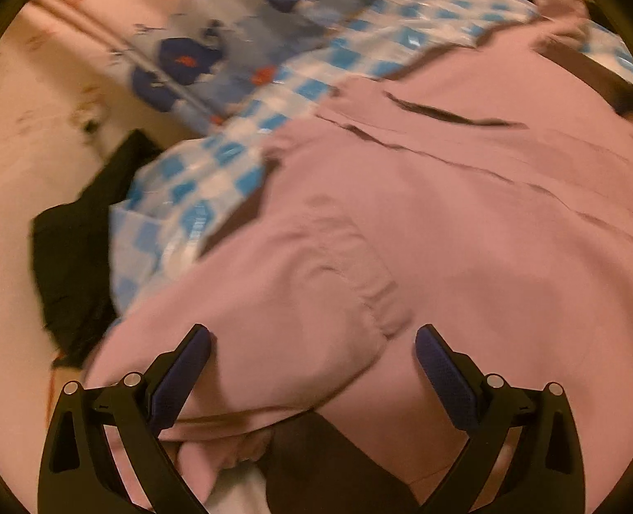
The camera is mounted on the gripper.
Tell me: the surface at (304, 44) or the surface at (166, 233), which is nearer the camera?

the surface at (166, 233)

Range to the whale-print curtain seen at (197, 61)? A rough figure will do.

about 574 millimeters

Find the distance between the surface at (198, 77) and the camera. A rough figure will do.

about 593 millimeters

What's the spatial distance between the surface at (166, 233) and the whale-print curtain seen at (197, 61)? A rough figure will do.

about 644 millimeters

